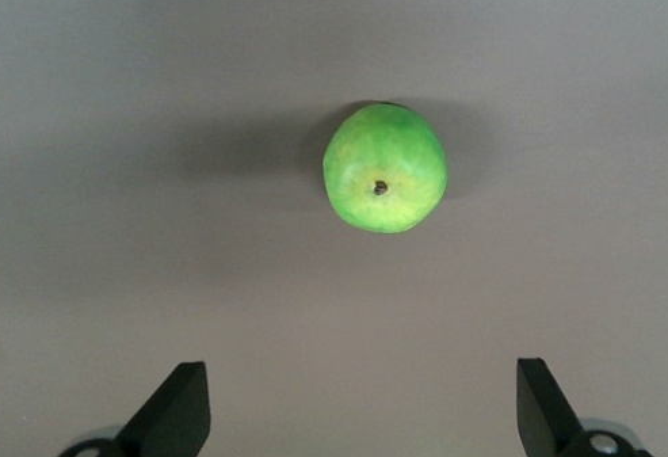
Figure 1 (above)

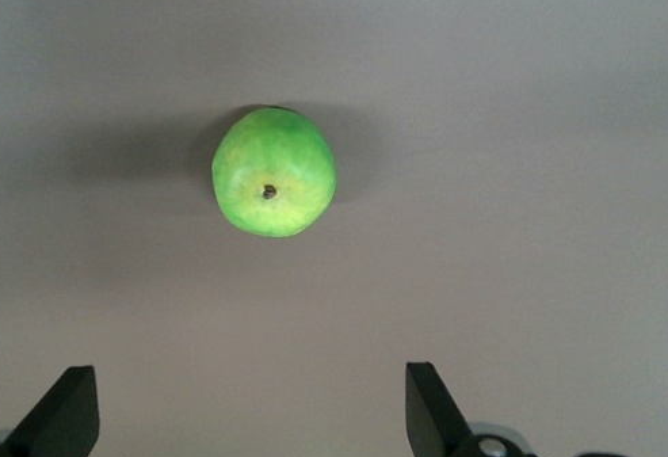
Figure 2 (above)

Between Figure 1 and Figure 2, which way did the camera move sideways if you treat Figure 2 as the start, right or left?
left
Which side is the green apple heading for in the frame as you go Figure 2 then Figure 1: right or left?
right
